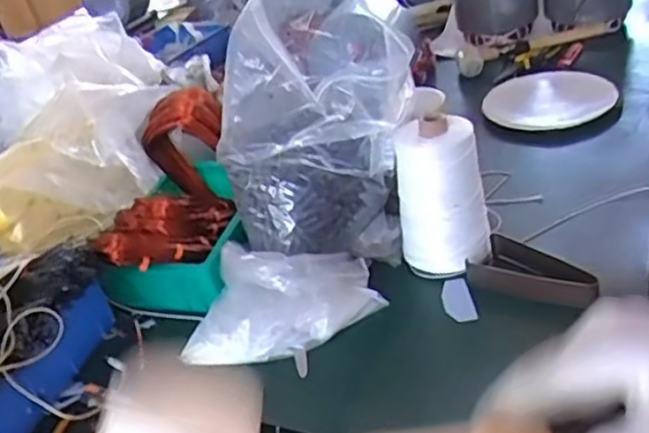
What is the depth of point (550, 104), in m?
1.041
